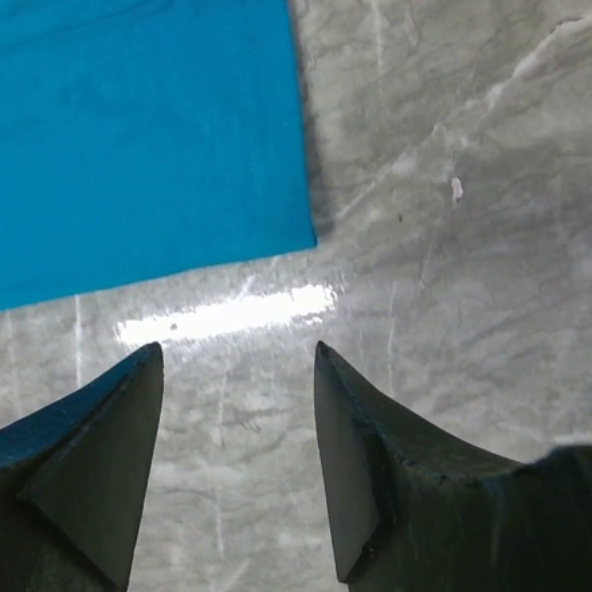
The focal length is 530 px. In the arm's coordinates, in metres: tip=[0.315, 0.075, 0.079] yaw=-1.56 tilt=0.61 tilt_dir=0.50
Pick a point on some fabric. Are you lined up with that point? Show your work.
Fabric: pixel (36, 137)
Going straight down, the gripper lands at: (297, 281)
Error right in the image: about -0.112 m
Error up in the image: about 0.054 m
Image right, in the arm's axes = (cos(yaw), sin(yaw)) = (cos(-1.56), sin(-1.56)) = (0.011, -1.000)
Image up, in the arm's axes = (-sin(yaw), cos(yaw)) = (1.000, 0.011)
Move = error right * image right + error up * image up = -0.112 * (0.011, -1.000) + 0.054 * (1.000, 0.011) = (0.053, 0.113) m
New position = tip + move = (0.315, 0.075) + (0.053, 0.113) = (0.368, 0.188) m
Length of the move = sqrt(0.053^2 + 0.113^2) = 0.125 m
Lined up (within 0.02 m)? 0.125 >= 0.02, so no
